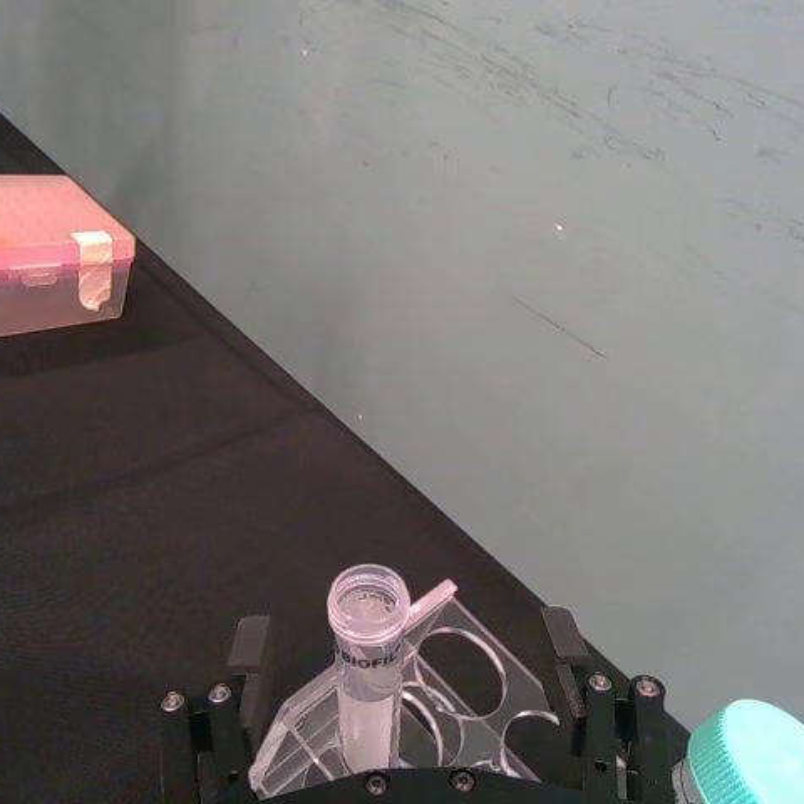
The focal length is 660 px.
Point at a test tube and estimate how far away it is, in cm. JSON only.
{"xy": [369, 602], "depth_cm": 14.9}
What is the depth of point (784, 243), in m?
0.53
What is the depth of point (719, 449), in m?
0.60
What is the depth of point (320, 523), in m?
0.33
